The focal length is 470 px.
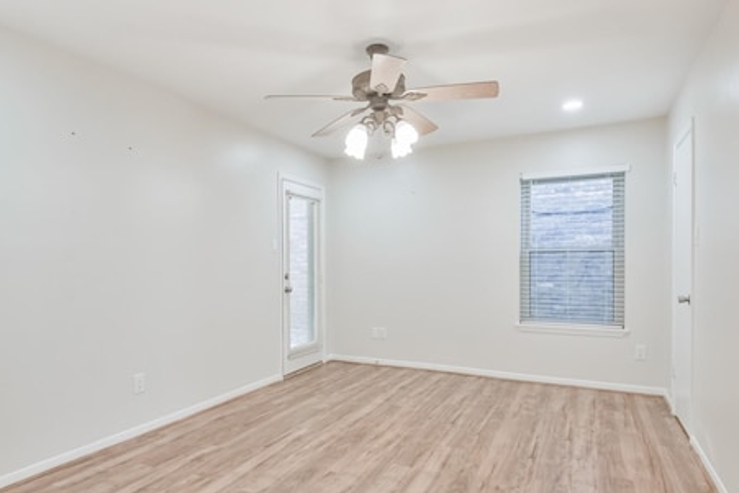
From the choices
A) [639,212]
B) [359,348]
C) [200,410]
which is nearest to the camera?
[200,410]

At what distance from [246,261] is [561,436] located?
2.94 meters

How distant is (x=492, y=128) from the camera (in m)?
4.60

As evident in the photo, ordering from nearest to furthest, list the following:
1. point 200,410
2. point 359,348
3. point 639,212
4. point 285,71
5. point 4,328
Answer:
point 4,328, point 285,71, point 200,410, point 639,212, point 359,348

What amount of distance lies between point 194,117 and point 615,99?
3.36 m

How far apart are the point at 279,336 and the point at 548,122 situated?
3316 mm

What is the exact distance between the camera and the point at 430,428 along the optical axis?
3433 millimetres

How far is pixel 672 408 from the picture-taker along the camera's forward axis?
12.5 feet

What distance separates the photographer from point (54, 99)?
9.06 feet

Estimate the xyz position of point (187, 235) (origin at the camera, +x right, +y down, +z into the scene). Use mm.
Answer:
(-1457, -89, 3672)

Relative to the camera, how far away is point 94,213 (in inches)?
117

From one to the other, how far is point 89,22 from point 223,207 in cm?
182

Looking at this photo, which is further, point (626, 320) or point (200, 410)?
point (626, 320)

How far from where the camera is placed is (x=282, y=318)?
15.8 feet

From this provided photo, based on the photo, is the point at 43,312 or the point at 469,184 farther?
the point at 469,184

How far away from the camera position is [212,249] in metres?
3.92

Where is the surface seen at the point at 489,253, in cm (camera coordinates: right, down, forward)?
(124, 7, 498)

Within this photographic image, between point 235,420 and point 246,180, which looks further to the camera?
point 246,180

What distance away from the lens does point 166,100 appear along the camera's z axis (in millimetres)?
3508

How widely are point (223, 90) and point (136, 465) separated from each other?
2.62 meters

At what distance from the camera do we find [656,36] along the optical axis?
9.14 feet

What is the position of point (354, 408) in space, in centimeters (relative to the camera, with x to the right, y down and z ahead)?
(-13, 135, 387)

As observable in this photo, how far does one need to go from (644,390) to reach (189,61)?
15.2ft
